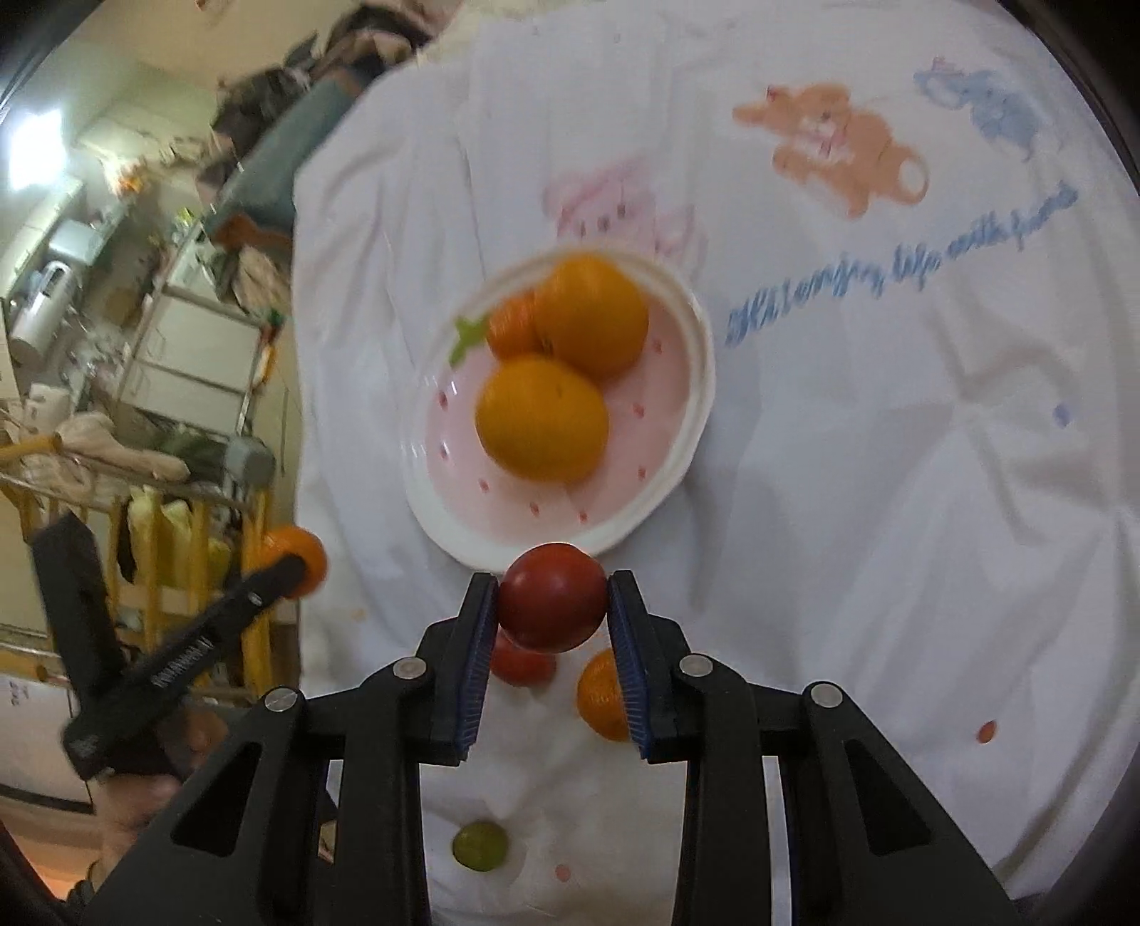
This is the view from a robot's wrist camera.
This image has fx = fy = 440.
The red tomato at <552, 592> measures 0.030 m across.
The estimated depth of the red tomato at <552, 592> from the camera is 0.116 m.
